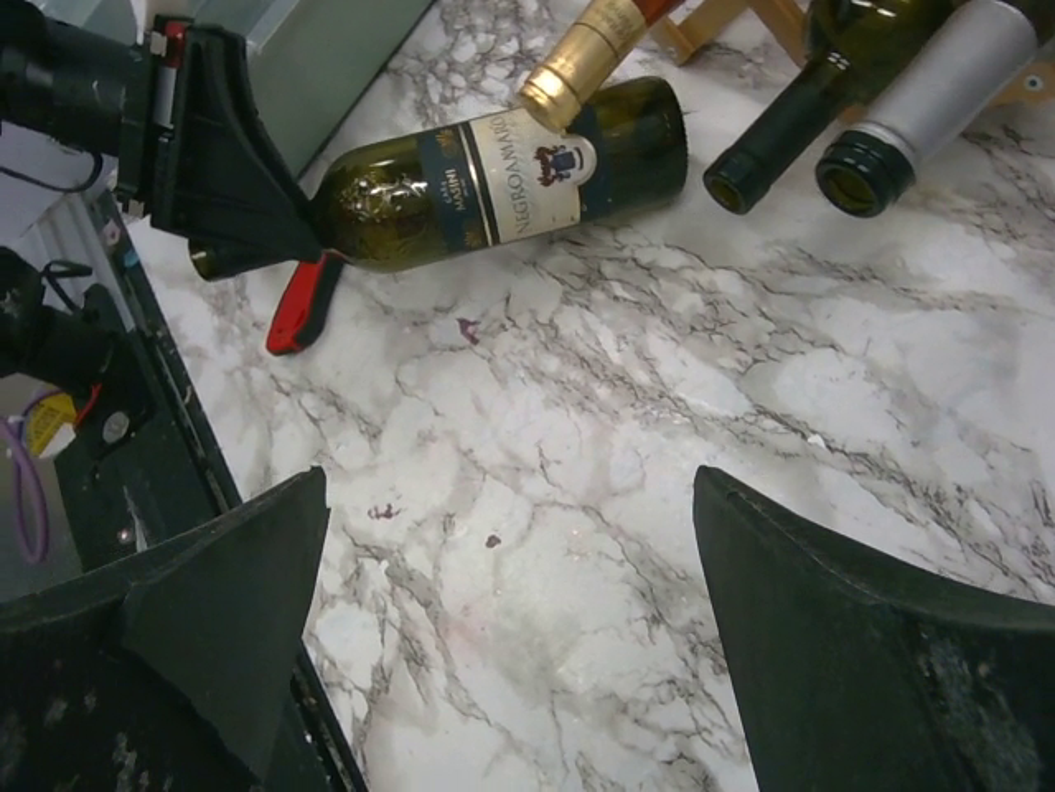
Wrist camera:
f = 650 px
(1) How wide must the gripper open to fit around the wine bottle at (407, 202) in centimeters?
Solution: About 6.9 centimetres.
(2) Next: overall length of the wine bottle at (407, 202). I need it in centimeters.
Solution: About 21.9 centimetres.
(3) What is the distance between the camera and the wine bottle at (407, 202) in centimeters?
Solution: About 35.4 centimetres.
